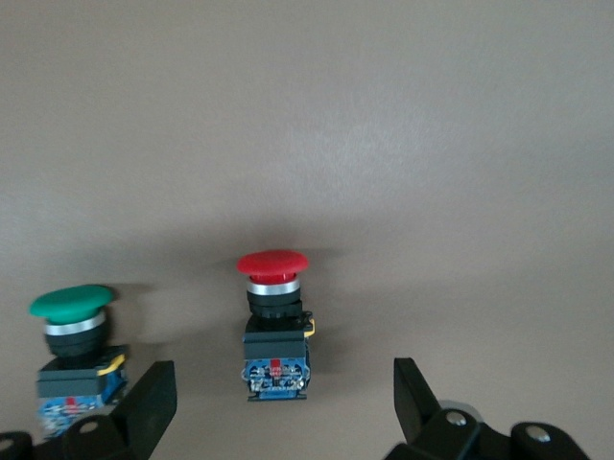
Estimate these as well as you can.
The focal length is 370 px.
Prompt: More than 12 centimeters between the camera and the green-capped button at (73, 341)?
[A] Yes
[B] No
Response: [A]

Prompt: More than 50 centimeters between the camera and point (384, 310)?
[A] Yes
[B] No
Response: [B]

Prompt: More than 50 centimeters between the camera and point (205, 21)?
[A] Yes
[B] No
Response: [B]

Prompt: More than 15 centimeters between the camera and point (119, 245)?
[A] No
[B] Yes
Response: [B]

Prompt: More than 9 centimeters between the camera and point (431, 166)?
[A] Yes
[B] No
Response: [A]

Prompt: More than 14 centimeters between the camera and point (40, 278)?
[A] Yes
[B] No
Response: [A]

